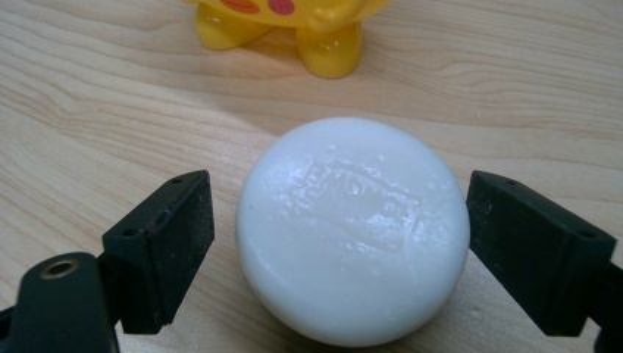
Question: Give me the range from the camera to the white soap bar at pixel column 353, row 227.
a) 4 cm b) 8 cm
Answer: b) 8 cm

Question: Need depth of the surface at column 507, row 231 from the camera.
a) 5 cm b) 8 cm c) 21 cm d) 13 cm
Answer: b) 8 cm

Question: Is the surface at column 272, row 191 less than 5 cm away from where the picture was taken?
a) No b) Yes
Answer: a) No

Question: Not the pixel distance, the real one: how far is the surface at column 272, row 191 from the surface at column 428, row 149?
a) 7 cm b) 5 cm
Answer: b) 5 cm

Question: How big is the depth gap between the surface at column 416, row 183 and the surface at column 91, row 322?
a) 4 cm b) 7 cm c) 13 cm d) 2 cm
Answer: a) 4 cm

